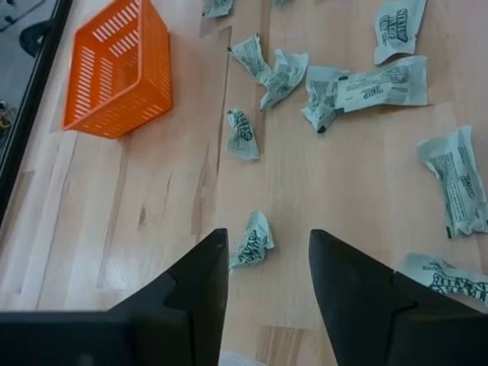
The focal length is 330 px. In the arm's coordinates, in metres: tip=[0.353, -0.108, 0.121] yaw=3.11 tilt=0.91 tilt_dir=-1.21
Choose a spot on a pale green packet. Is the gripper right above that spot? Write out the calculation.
Pale green packet: at (401, 14)
Where the gripper would land: (339, 293)
Error right in the picture ≈ 0.073 m
Error up in the picture ≈ 0.184 m
Picture right, in the arm's axes = (cos(yaw), sin(yaw)) = (cos(3.11), sin(3.11)) = (-1.000, 0.032)
Picture up, in the arm's axes = (-sin(yaw), cos(yaw)) = (-0.032, -1.000)
Move = error right × picture right + error up × picture up = 0.073 × (-1.000, 0.032) + 0.184 × (-0.032, -1.000) = (-0.079, -0.182) m
Target = tip + move = (0.353, -0.108) + (-0.079, -0.182) = (0.274, -0.290) m
Distance to move = √((-0.079)² + (-0.182)²) = 0.198 m
Lined up (within 0.02 m)? 0.198 ≥ 0.02, so no
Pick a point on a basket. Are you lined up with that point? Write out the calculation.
Basket: at (120, 72)
Where the gripper would land: (339, 293)
Error right in the picture ≈ -0.234 m
Error up in the picture ≈ 0.282 m
Picture right, in the arm's axes = (cos(yaw), sin(yaw)) = (cos(3.11), sin(3.11)) = (-1.000, 0.032)
Picture up, in the arm's axes = (-sin(yaw), cos(yaw)) = (-0.032, -1.000)
Move = error right × picture right + error up × picture up = -0.234 × (-1.000, 0.032) + 0.282 × (-0.032, -1.000) = (0.225, -0.289) m
Target = tip + move = (0.353, -0.108) + (0.225, -0.289) = (0.578, -0.397) m
Distance to move = √(0.225² + (-0.289)²) = 0.366 m
Lined up (within 0.02 m)? 0.366 ≥ 0.02, so no
